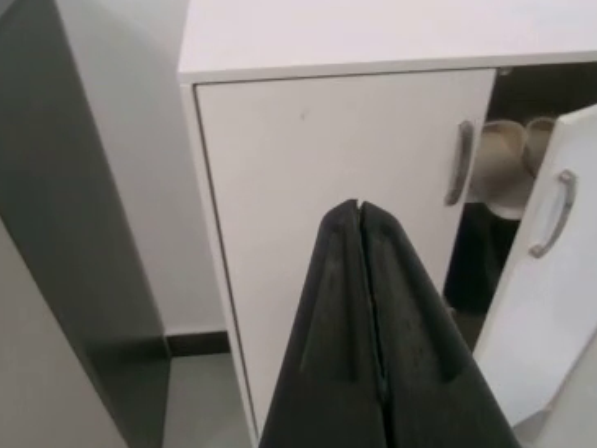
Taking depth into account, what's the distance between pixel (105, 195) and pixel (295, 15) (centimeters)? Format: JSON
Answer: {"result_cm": 39.8}
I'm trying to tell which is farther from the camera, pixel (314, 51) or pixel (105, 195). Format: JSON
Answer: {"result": "pixel (105, 195)"}
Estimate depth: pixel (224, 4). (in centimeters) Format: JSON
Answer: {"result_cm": 49.2}
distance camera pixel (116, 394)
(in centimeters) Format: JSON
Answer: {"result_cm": 71.9}
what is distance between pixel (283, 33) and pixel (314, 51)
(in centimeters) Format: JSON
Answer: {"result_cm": 4.0}
